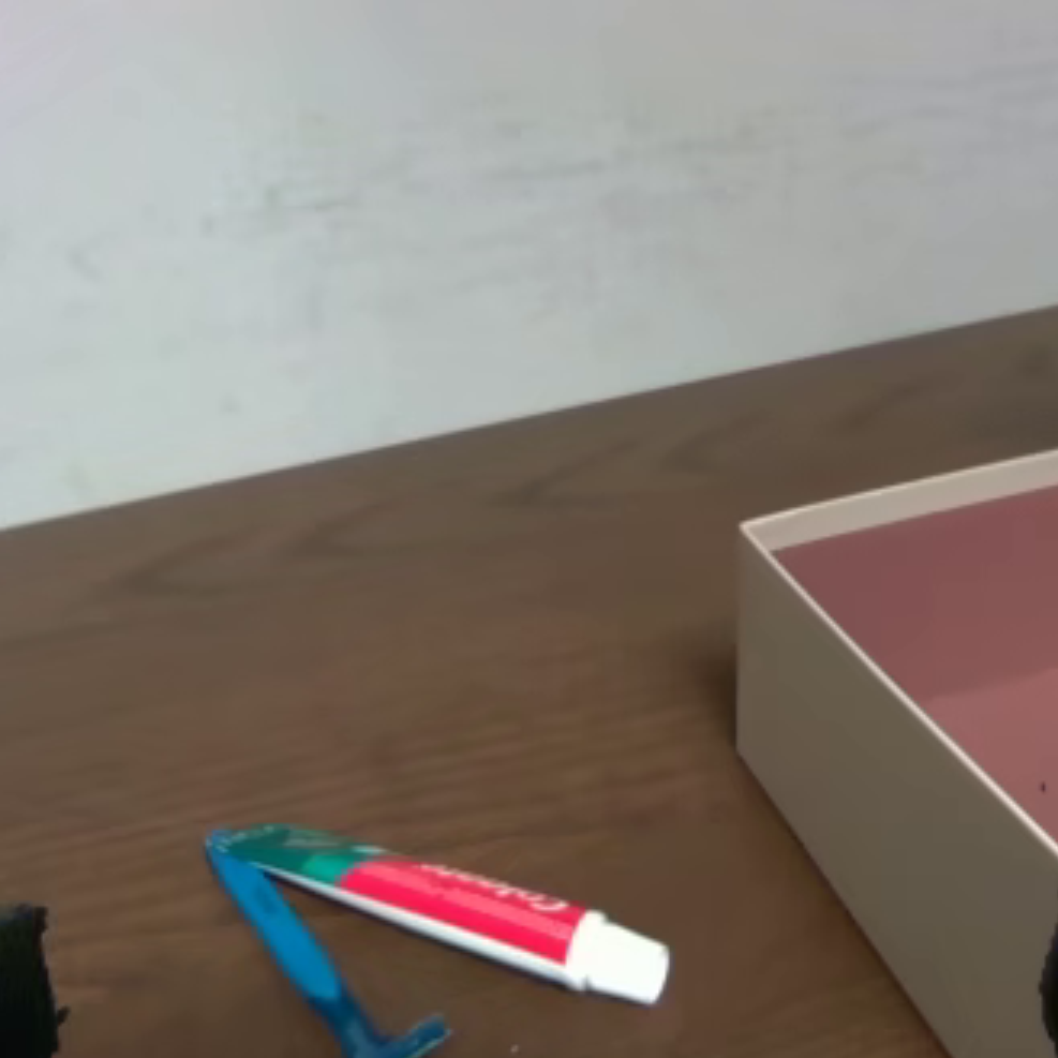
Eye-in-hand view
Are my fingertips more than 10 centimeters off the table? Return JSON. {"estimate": true}
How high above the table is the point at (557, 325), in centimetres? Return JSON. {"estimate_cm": 5.4}
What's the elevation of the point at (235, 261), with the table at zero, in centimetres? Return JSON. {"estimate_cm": 12.2}
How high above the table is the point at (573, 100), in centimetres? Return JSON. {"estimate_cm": 17.5}
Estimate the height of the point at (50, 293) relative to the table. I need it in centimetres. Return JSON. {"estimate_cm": 12.1}
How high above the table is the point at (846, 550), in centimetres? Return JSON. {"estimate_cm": 7.4}
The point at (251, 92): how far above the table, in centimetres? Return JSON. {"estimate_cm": 20.0}
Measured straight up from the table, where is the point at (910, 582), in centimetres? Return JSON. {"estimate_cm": 5.5}
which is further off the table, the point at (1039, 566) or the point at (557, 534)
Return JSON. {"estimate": "point at (1039, 566)"}
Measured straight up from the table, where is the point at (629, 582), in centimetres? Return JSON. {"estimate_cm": 0.0}
